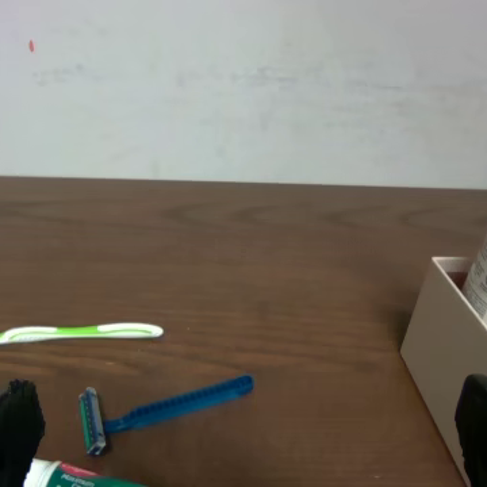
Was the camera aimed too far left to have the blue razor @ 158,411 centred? No
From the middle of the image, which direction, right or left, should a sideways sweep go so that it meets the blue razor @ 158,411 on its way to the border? Left
